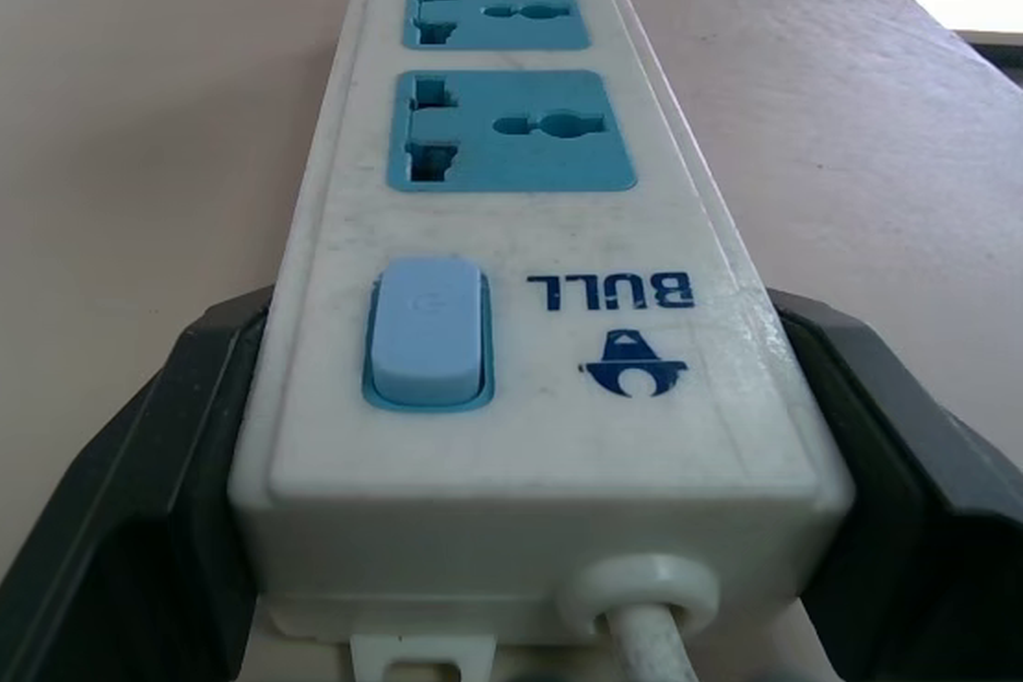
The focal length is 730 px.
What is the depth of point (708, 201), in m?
0.092
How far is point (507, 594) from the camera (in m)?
0.072
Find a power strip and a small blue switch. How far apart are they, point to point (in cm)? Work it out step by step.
Power strip: pixel (533, 421), depth ≈ 6.7 cm
Small blue switch: pixel (426, 351), depth ≈ 6.9 cm
Difference across the image ≈ 1.2 cm
Depth difference = 6.9 - 6.7 = 0.2 cm
Total distance = sqrt(difference across the image^2 + depth difference^2) = sqrt(1.2^2 + 0.2^2) = 1.2 cm
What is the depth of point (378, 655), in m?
0.079
